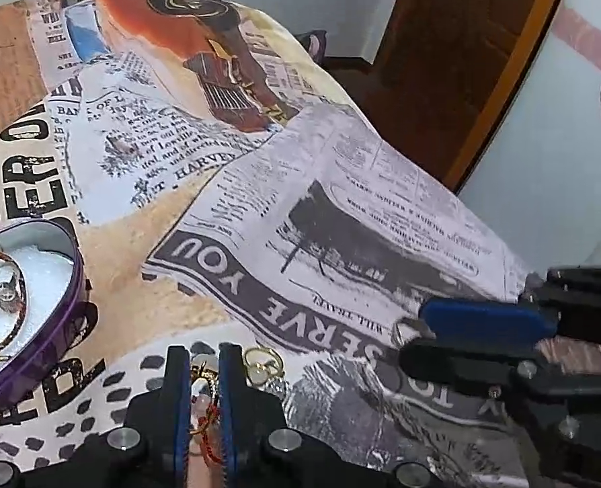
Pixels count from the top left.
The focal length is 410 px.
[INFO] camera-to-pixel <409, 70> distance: 1.960 m
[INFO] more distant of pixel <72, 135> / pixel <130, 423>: Pixel <72, 135>
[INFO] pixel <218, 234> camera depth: 0.219 m
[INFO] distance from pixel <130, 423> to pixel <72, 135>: 0.280 m
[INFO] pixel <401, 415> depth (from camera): 0.173 m
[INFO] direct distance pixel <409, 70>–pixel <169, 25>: 1.709 m
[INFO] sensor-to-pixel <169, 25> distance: 0.543 m
